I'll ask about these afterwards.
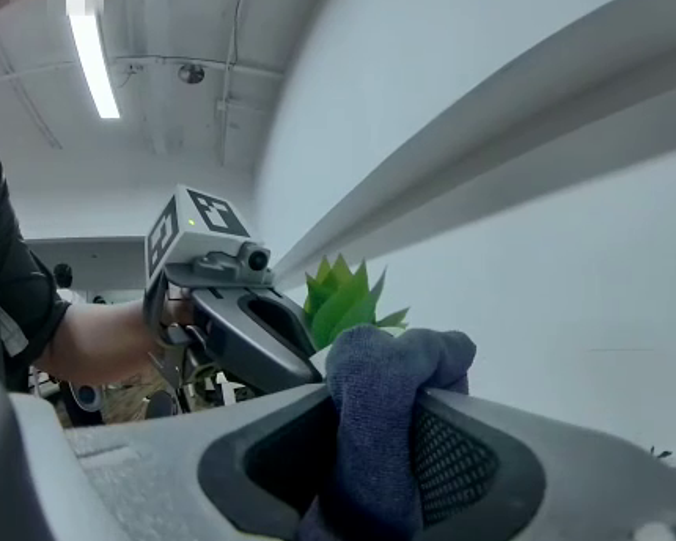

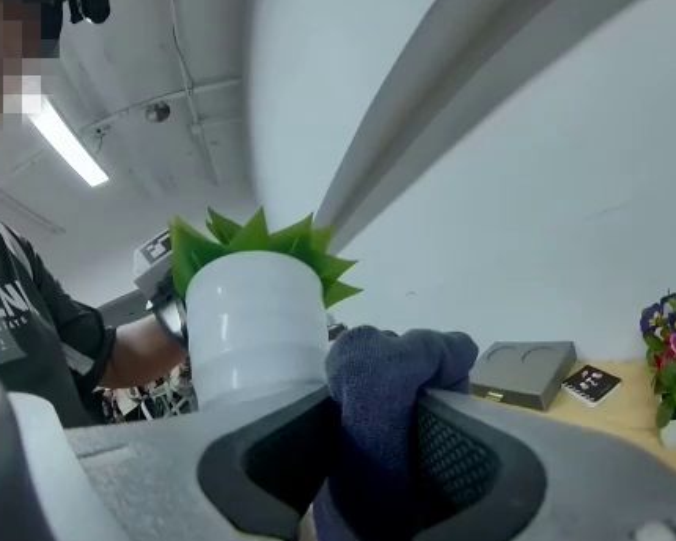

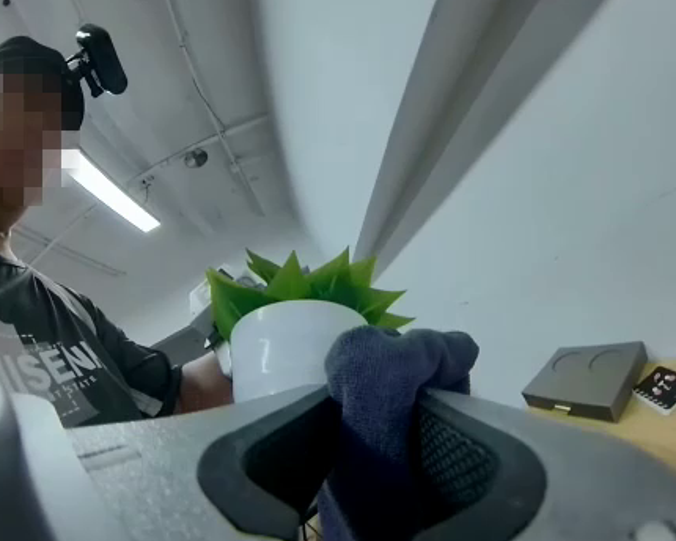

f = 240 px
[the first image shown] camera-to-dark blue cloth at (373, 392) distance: 85 mm
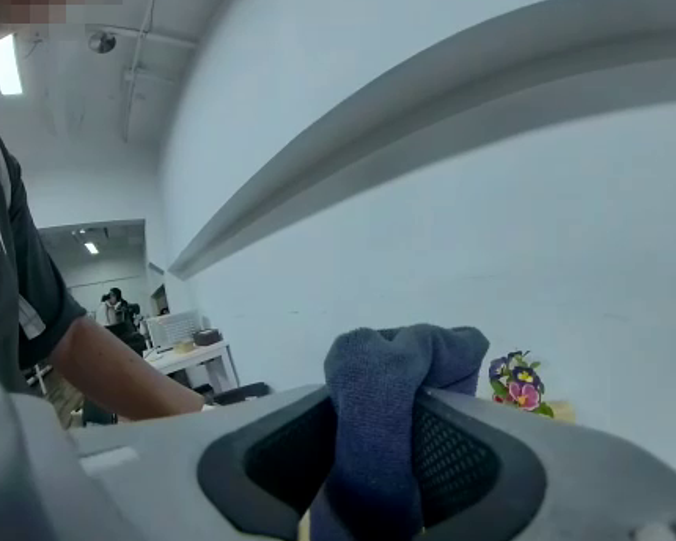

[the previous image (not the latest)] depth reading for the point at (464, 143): 490 mm
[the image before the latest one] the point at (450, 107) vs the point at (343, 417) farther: the point at (450, 107)
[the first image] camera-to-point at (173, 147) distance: 2450 mm
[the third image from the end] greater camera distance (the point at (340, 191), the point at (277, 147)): the point at (277, 147)
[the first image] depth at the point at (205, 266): 171 mm
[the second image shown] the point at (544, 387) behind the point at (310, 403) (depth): 244 mm
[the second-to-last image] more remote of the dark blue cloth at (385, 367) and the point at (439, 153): the point at (439, 153)
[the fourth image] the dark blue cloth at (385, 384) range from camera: 89 mm
